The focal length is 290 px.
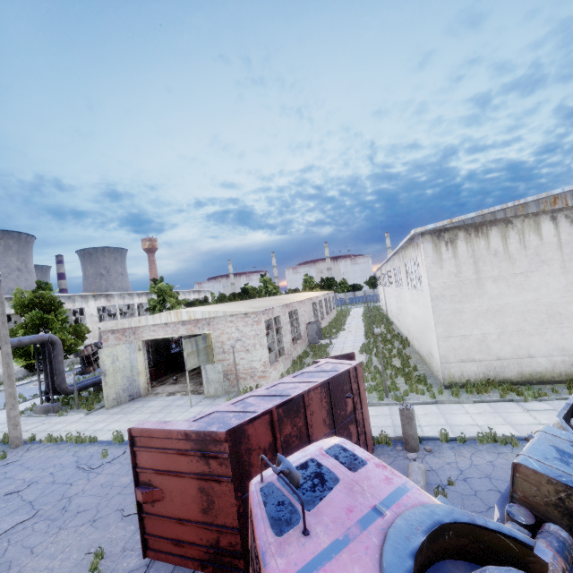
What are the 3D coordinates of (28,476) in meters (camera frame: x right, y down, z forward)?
(-10.30, 7.58, 11.42)

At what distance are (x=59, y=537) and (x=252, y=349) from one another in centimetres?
1153

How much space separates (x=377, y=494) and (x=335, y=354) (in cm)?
2205

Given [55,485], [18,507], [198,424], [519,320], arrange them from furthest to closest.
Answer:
1. [519,320]
2. [55,485]
3. [18,507]
4. [198,424]

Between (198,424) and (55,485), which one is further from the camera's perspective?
(55,485)

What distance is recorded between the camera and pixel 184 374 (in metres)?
24.9

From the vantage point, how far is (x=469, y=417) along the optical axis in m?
11.3

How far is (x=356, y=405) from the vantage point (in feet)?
30.7

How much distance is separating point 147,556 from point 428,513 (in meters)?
7.08

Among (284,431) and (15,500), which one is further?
(15,500)

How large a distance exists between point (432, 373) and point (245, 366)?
1126 centimetres

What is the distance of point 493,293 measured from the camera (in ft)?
45.3

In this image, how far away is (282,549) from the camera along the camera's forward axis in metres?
3.04

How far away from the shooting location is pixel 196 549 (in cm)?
626

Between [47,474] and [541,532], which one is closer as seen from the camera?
[541,532]

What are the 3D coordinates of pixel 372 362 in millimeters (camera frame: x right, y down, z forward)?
(6263, 5541, 20984)

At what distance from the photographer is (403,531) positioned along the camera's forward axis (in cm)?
312

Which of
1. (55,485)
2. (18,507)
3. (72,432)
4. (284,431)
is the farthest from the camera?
(72,432)

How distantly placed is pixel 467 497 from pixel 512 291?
10.1 metres

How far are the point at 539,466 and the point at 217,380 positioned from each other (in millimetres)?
16148

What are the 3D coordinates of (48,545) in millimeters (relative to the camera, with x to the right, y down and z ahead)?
(-6365, 6941, 7672)

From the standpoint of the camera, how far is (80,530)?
8.07 meters

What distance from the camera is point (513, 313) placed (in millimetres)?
13594
